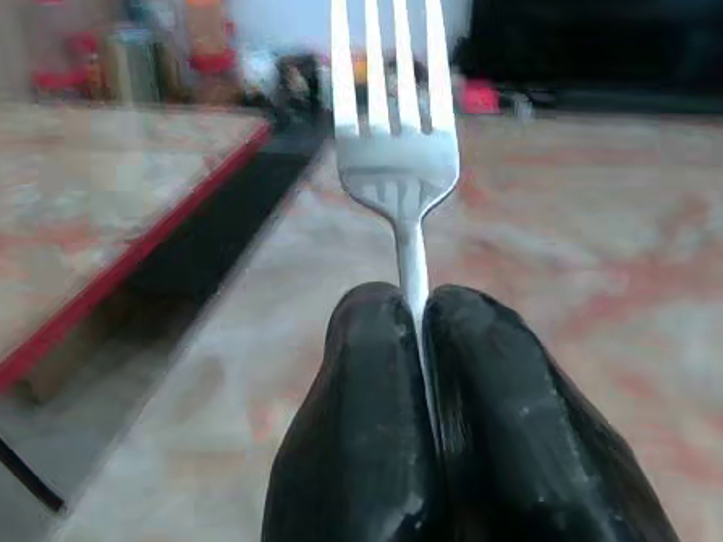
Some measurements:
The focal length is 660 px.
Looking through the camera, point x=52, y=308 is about 41 centimetres away.
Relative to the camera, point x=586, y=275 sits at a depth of 42 centimetres.
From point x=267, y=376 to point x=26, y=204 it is 33 centimetres.
